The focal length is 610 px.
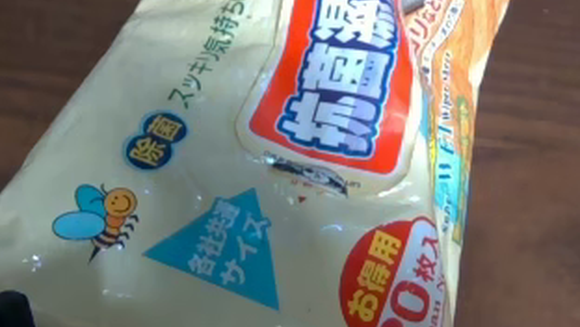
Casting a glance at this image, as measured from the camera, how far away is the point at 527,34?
236mm

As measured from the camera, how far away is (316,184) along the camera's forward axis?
159 mm

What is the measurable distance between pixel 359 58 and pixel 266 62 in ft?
0.087

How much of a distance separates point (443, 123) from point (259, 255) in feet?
0.252

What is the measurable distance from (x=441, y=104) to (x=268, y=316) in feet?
0.291

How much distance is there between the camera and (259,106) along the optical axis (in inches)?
6.56

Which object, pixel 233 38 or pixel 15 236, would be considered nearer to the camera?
pixel 15 236

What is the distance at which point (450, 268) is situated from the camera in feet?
0.574

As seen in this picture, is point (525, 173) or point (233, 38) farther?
point (525, 173)

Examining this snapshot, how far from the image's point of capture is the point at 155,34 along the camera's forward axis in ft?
0.586

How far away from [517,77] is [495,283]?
0.266ft

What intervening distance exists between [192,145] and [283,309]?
0.158 feet

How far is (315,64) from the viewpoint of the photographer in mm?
170

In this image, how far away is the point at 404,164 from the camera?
165 millimetres

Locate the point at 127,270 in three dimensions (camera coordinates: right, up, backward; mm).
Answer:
(-37, -24, -143)

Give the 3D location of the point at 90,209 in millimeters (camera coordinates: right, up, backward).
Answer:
(-47, -11, -148)

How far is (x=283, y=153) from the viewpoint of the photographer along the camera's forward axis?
16.2 centimetres

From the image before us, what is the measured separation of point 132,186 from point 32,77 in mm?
71

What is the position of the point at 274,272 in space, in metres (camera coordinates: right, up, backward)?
(-0.003, -0.026, -0.148)

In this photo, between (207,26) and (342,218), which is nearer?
(342,218)

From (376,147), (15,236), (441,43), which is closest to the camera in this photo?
(15,236)

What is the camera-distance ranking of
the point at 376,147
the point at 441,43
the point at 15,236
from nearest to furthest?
the point at 15,236
the point at 376,147
the point at 441,43

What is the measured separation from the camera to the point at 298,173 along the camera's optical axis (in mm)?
159
